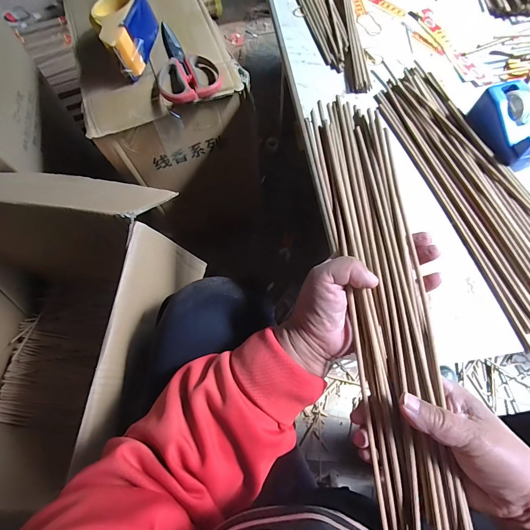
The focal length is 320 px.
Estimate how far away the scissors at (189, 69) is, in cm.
52.2
